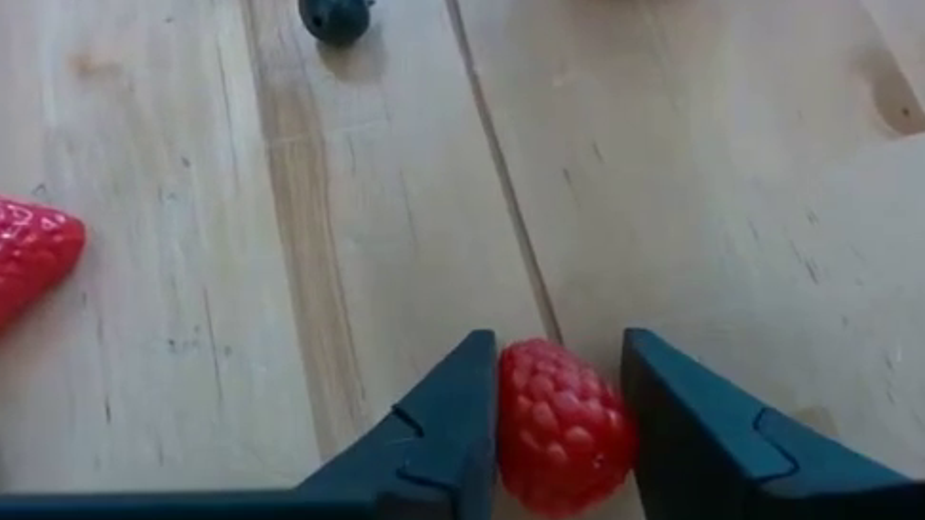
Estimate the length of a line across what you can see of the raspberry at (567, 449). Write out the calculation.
True size ~ 2.2 cm
Opposite edges: (567, 351), (567, 517)
Size in the image = 517 - 351 = 166 px
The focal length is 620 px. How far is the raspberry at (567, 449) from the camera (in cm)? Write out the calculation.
Depth = focal length * true size / size in the image = 620 * 2.2 / 166 = 8.2 cm
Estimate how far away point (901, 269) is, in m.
0.105
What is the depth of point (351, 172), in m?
0.108
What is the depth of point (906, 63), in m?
0.116
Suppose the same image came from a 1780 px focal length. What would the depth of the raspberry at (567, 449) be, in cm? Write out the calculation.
Depth = focal length * true size / size in the image = 1780 * 2.2 / 166 = 23.6 cm
